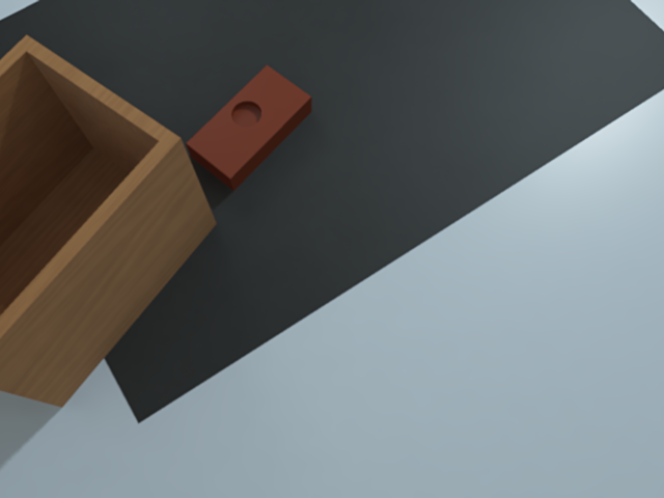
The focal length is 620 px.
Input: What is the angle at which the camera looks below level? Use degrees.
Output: ~70°
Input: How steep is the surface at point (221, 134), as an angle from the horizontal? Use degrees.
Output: ~0°
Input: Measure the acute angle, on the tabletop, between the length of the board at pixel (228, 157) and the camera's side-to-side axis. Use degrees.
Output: ~50°
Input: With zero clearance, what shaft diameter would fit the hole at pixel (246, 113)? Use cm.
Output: ~2.2 cm
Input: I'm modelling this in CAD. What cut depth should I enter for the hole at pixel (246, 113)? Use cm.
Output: ~0.5 cm
